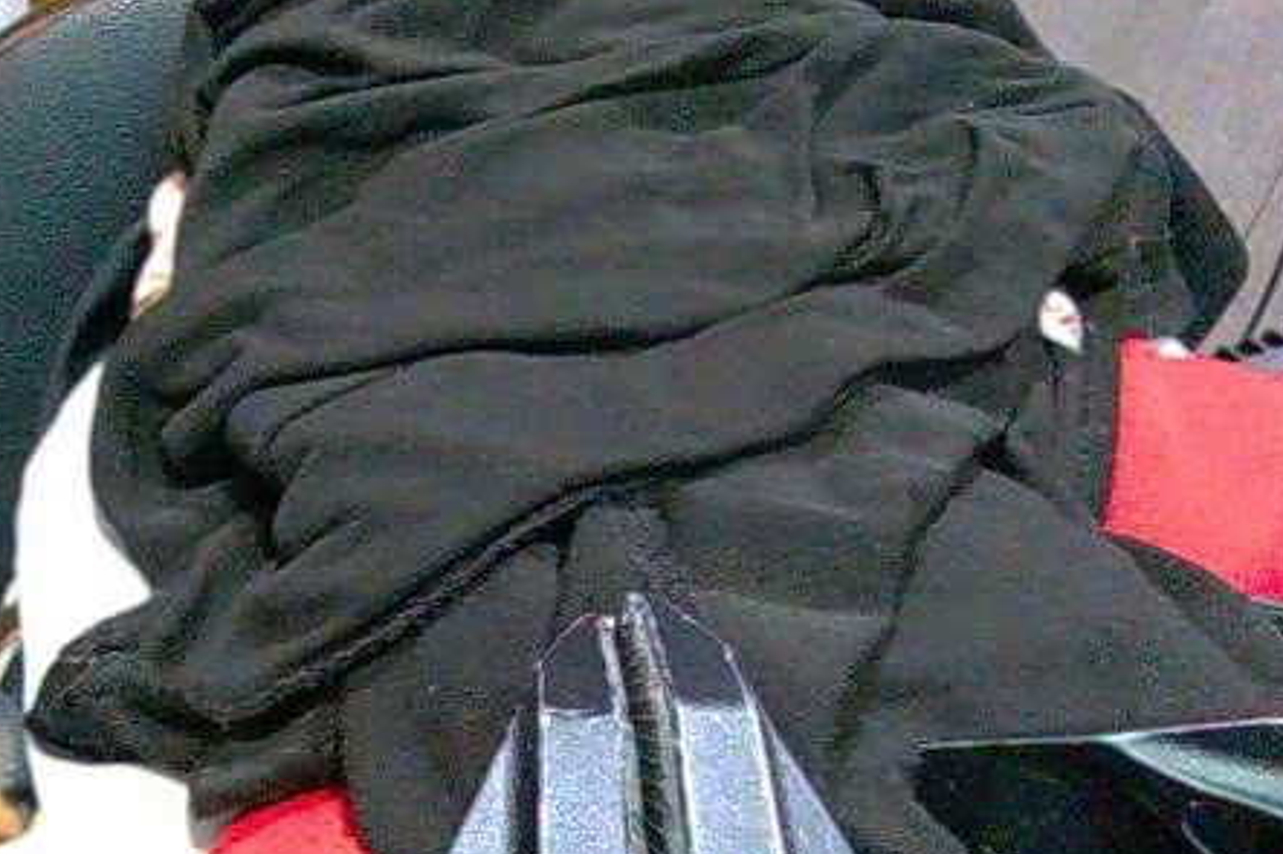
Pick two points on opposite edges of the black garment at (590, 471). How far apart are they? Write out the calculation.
Actual span ≈ 17.4 cm
Endpoints: (113, 356), (1278, 638)
Span in the image = √((1278 - 113)² + (638 - 356)²) = 1199 px
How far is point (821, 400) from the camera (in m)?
0.174
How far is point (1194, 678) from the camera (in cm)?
11.7
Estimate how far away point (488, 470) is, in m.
0.157
